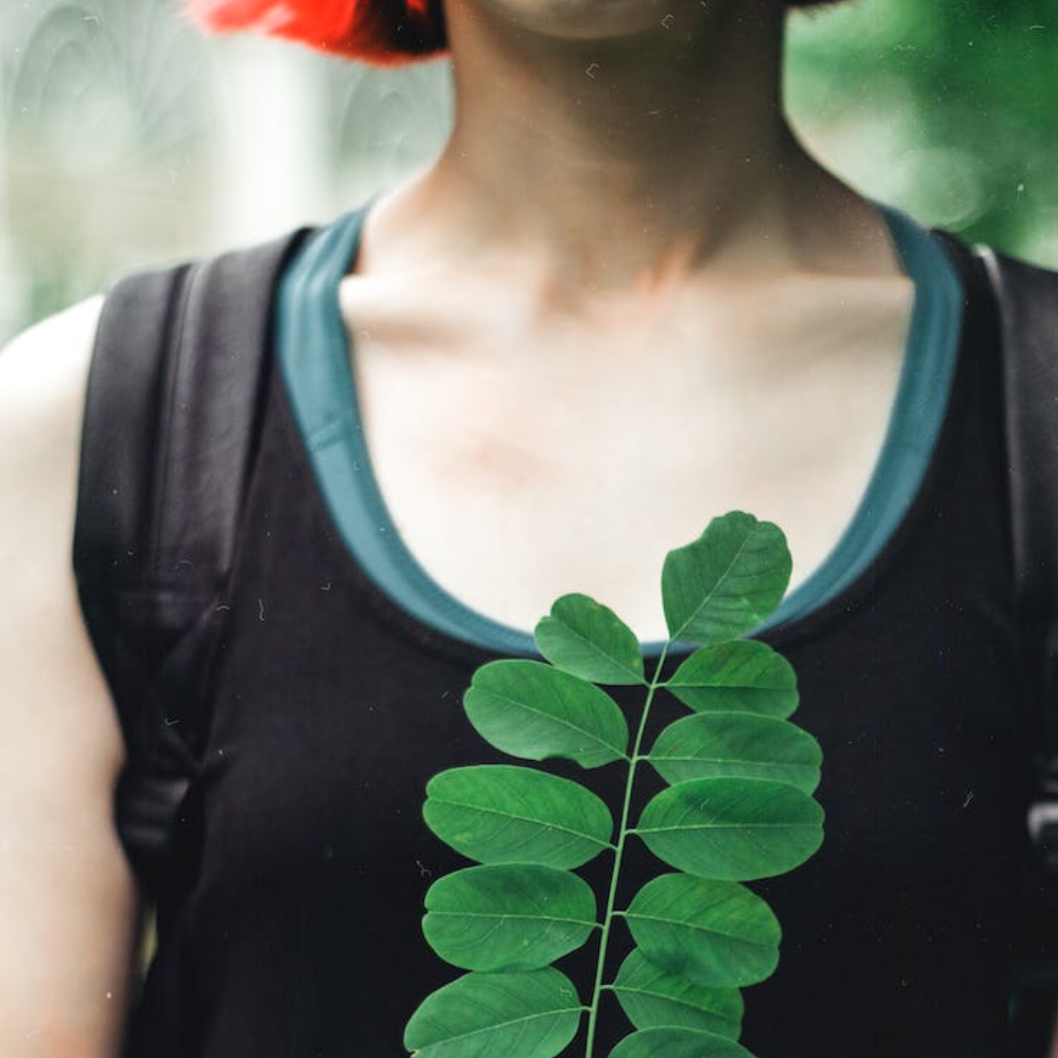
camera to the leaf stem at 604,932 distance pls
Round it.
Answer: 91 centimetres
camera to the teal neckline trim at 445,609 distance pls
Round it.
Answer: 96 centimetres
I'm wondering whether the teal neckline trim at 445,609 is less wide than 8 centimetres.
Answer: No
